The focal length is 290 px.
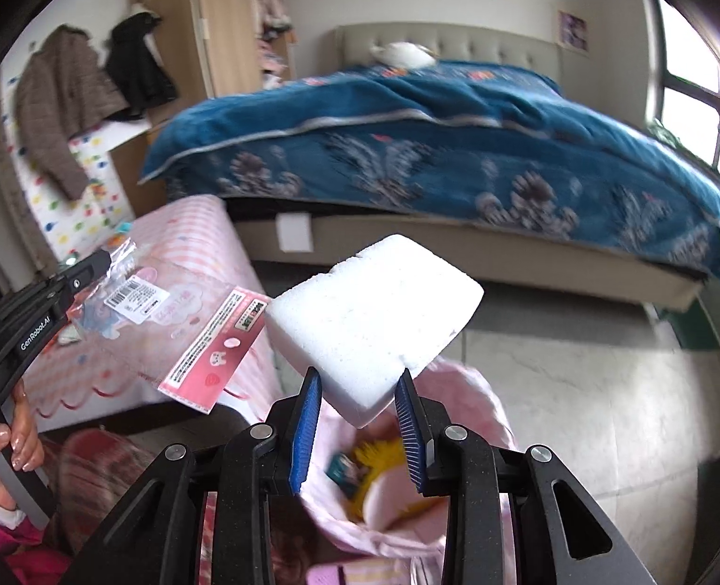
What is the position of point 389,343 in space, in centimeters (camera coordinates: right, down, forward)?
(1.3, 2.2, 12.4)

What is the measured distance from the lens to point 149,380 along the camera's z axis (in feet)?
0.676

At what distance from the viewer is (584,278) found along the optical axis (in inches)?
23.17

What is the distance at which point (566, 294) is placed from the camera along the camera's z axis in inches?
31.52

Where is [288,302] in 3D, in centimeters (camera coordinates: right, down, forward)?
(-3.3, 0.5, 13.3)

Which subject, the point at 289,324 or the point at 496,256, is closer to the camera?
the point at 289,324

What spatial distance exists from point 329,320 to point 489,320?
737 mm

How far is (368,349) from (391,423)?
37.3cm

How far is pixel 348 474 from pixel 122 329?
1.234ft

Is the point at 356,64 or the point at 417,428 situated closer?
the point at 417,428

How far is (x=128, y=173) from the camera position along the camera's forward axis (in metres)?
1.193

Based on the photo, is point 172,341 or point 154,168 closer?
point 172,341

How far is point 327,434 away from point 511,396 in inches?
18.37

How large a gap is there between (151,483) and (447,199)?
579mm

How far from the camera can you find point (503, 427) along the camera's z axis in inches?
11.52

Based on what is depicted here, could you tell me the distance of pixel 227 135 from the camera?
0.485 meters

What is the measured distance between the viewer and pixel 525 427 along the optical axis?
0.525 metres

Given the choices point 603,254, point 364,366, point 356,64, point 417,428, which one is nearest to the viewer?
point 417,428

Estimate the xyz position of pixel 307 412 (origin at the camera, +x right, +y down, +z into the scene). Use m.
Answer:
(-0.017, 0.039, 0.088)

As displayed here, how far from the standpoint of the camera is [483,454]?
0.064 m

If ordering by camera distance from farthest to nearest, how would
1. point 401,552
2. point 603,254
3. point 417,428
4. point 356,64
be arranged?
1. point 356,64
2. point 603,254
3. point 401,552
4. point 417,428

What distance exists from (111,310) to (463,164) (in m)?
0.608

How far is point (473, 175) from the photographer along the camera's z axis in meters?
0.479
